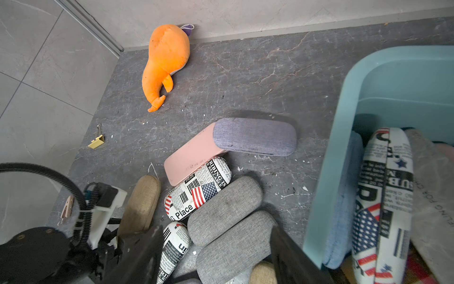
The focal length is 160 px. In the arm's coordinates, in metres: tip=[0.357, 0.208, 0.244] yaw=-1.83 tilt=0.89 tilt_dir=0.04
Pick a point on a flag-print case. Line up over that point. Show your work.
Flag-print case: at (383, 196)
Spot straight below the gripper: (259, 218)
Error right in the image ≈ 0.128 m
Error up in the image ≈ 0.024 m
Image right, in the arm's axes = (cos(yaw), sin(yaw)) = (cos(-1.83), sin(-1.83)) = (-0.256, -0.967)
Image up, in the arm's axes = (-sin(yaw), cos(yaw)) = (0.967, -0.256)
Move = error right * image right + error up * image up = 0.128 * (-0.256, -0.967) + 0.024 * (0.967, -0.256) = (-0.010, -0.130) m
Target = tip + move = (0.357, 0.208) + (-0.010, -0.130) = (0.347, 0.078) m
Distance to move = sqrt((-0.010)^2 + (-0.130)^2) = 0.130 m
Lined up to begin with (within 0.02 m)? 0.130 >= 0.02, so no
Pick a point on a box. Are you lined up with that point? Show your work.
Box: at (343, 98)
Spot straight below the gripper: (259, 218)
Error right in the image ≈ 0.102 m
Error up in the image ≈ 0.100 m
Image right, in the arm's axes = (cos(yaw), sin(yaw)) = (cos(-1.83), sin(-1.83)) = (-0.256, -0.967)
Image up, in the arm's axes = (-sin(yaw), cos(yaw)) = (0.967, -0.256)
Move = error right * image right + error up * image up = 0.102 * (-0.256, -0.967) + 0.100 * (0.967, -0.256) = (0.071, -0.124) m
Target = tip + move = (0.357, 0.208) + (0.071, -0.124) = (0.428, 0.084) m
Distance to move = sqrt(0.071^2 + (-0.124)^2) = 0.143 m
Lined up (within 0.02 m)? 0.143 >= 0.02, so no
